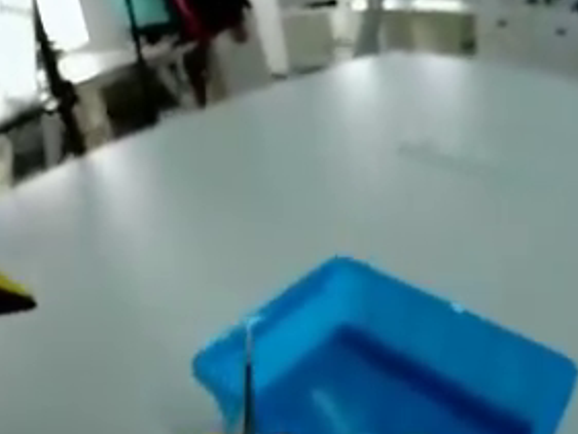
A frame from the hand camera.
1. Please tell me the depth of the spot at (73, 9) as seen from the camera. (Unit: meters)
3.22
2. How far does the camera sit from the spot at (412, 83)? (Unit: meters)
0.84
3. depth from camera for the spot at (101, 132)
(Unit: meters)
2.53
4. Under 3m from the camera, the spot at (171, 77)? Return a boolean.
True
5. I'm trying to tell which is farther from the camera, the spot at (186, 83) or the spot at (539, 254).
spot at (186, 83)
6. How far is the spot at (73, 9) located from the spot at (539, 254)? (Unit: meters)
4.05
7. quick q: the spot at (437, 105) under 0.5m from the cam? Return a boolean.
False
